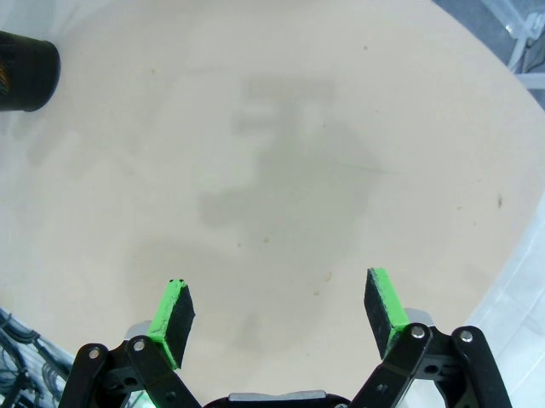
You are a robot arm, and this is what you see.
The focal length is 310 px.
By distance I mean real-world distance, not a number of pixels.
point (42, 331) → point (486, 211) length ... 60.2 cm
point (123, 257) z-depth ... 29.8 cm
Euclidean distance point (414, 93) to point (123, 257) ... 34.0 cm
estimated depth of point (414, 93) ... 26.5 cm
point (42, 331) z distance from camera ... 32.6 cm
